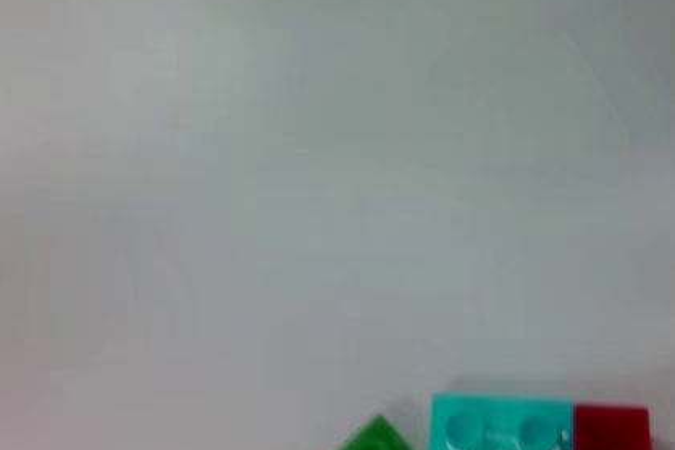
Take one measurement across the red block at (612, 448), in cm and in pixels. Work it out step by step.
True span ~ 1.6 cm
Opposite edges: (575, 448), (653, 448)
Span in the image = 653 - 575 = 78 px
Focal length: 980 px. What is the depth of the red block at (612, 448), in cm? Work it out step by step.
Distance from the camera = focal length * true span / span in the image = 980 * 1.6 / 78 = 20.1 cm
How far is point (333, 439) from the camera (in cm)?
22.7
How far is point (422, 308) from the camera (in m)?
0.238
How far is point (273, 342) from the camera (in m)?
0.242
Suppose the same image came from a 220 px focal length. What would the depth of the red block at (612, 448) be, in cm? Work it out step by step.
Distance from the camera = focal length * true span / span in the image = 220 * 1.6 / 78 = 4.5 cm
